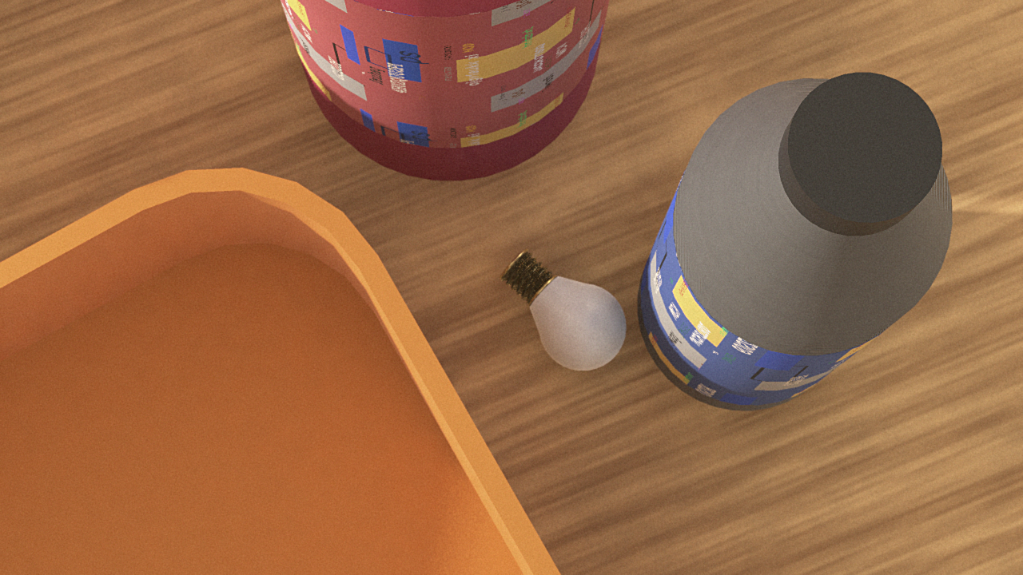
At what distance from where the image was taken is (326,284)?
56.7 centimetres

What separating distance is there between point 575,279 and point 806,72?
0.092 m

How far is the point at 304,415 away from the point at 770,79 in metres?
0.167

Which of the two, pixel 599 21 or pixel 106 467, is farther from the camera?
pixel 106 467

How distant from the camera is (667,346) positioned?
530 millimetres

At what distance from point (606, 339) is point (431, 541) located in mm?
75

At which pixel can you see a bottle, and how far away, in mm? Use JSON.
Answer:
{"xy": [795, 238], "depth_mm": 408}

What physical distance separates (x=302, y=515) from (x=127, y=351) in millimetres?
68

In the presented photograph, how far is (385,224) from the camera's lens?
574 mm

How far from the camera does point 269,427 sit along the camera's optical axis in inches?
22.05

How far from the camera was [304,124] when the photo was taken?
0.578 metres

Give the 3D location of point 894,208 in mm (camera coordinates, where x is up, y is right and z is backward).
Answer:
(15, 74, -383)

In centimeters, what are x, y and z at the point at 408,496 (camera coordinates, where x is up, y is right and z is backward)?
(-5.8, -2.9, -55.7)

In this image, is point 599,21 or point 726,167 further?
point 599,21

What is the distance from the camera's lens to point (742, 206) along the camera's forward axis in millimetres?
418

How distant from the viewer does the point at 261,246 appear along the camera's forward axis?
56.9 centimetres

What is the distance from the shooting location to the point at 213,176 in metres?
0.502

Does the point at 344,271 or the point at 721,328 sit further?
the point at 344,271
